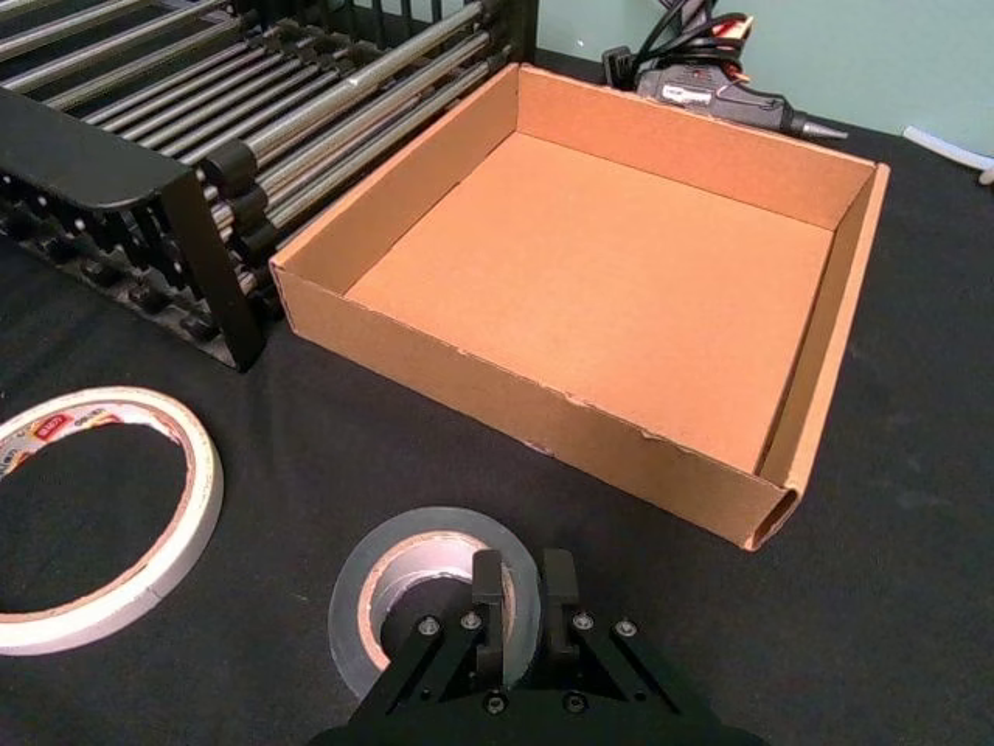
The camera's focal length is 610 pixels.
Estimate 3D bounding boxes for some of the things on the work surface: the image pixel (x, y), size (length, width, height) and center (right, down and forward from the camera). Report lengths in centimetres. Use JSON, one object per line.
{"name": "open cardboard box", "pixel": [654, 300], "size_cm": [20.4, 20.4, 4.0], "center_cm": [4.8, -5.6, 27.4]}

